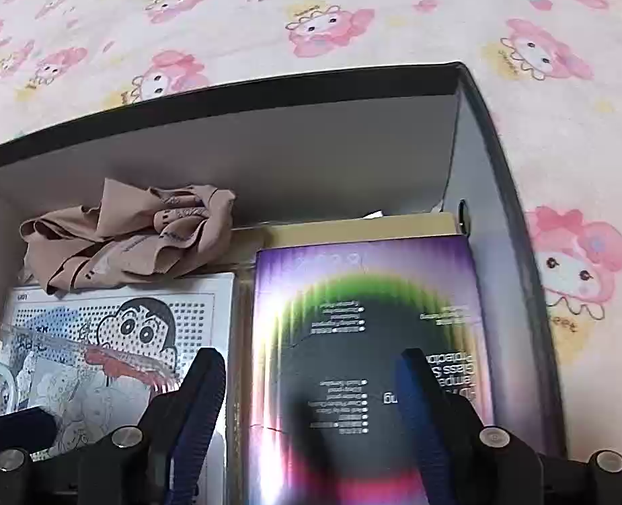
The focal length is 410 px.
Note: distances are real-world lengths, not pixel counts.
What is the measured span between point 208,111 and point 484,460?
175mm

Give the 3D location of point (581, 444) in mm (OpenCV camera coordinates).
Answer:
(132, 94, 155)

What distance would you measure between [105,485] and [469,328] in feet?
0.498

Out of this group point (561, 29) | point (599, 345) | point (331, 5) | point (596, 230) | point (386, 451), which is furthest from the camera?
point (331, 5)

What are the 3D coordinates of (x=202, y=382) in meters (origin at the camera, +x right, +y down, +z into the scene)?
(-0.028, 0.034, 0.102)

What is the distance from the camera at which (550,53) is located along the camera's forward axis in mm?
278

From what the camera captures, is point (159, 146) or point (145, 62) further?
point (145, 62)

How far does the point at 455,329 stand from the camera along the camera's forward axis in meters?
0.170

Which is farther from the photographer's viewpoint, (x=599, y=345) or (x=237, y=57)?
(x=237, y=57)

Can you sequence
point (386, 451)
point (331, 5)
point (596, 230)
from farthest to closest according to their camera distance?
point (331, 5), point (596, 230), point (386, 451)

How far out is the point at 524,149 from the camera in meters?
0.242

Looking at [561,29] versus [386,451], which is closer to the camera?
[386,451]

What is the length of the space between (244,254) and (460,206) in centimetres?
11.7

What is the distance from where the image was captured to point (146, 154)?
0.671ft

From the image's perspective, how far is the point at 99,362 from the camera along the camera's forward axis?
0.610 feet

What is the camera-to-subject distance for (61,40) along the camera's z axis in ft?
1.421

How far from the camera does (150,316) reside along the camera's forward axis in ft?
0.646

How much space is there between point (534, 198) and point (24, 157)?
309mm

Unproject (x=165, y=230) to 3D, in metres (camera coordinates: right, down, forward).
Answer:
(-0.076, -0.012, 0.208)

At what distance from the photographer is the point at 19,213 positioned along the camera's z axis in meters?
0.240

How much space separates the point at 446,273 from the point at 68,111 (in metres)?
0.374

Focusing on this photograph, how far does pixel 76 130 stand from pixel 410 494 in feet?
0.768

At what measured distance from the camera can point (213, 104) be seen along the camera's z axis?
179 millimetres
